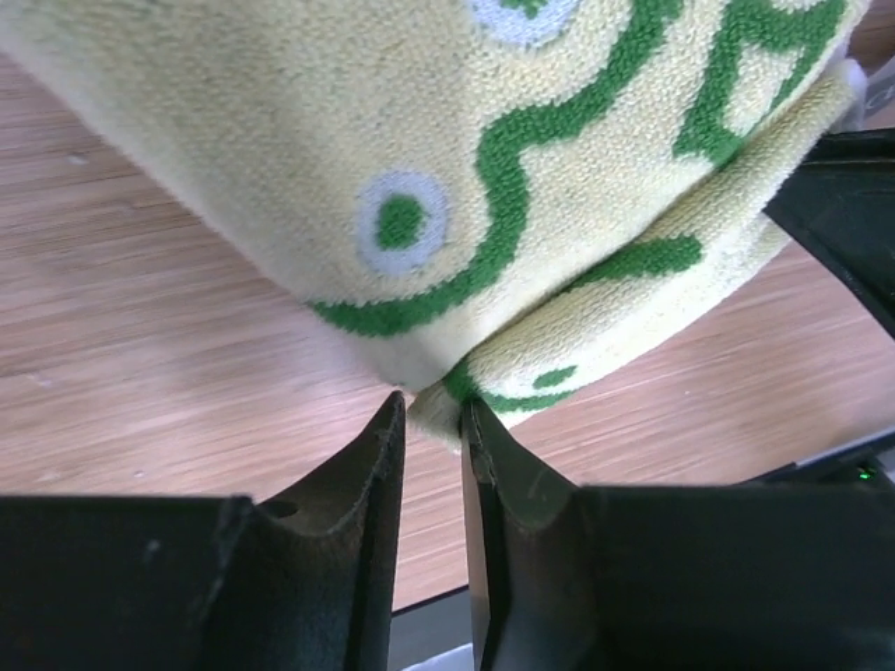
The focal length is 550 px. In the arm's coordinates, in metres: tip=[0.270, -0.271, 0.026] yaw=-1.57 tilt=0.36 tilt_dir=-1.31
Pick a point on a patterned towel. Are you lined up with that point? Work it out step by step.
Patterned towel: pixel (508, 189)
Spot straight below the gripper: (436, 405)
Offset right in the image ≈ 0.014 m
Offset up in the image ≈ 0.063 m
Image right, in the arm's axes = (cos(yaw), sin(yaw)) = (cos(-1.57), sin(-1.57)) = (0.001, -1.000)
Image up, in the arm's axes = (-sin(yaw), cos(yaw)) = (1.000, 0.001)
Move = offset right * image right + offset up * image up = 0.014 * (0.001, -1.000) + 0.063 * (1.000, 0.001) = (0.063, -0.014) m
Goal = tip + move = (0.270, -0.271) + (0.063, -0.014) = (0.333, -0.285) m
Distance to move = sqrt(0.063^2 + (-0.014)^2) = 0.065 m
Lined up (within 0.02 m)? 0.065 >= 0.02, so no
